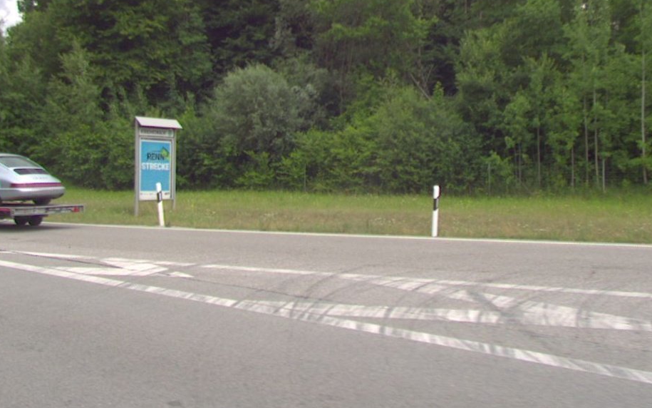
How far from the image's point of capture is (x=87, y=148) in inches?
1578

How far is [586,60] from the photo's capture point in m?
29.7

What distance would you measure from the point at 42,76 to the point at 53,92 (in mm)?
4933

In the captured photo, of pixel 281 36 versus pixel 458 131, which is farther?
pixel 281 36

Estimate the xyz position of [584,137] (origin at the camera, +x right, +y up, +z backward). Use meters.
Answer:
(11.07, 2.82, -31.04)

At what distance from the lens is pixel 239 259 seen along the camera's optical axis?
11.0 meters

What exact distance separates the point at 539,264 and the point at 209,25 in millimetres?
42308

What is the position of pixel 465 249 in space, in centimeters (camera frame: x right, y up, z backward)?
(236, -74, -1233)

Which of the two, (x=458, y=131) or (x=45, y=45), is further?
(x=45, y=45)

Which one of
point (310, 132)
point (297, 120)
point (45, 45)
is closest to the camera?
point (297, 120)

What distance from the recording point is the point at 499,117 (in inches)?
1238

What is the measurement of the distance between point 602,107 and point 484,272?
20443 mm

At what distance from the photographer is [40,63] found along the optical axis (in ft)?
165

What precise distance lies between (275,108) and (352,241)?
23.4 metres

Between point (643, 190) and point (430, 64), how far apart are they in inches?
782

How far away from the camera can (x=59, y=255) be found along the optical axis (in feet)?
37.7

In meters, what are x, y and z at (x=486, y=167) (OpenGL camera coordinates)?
(7.02, 1.59, -31.59)

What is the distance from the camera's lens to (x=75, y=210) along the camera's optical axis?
15607 millimetres

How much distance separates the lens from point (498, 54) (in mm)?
32917

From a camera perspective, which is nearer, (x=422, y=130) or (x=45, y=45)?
(x=422, y=130)

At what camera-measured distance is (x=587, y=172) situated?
99.3ft

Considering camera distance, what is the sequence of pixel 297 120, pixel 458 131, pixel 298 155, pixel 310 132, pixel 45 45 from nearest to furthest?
1. pixel 458 131
2. pixel 298 155
3. pixel 297 120
4. pixel 310 132
5. pixel 45 45

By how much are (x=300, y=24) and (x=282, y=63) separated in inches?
152
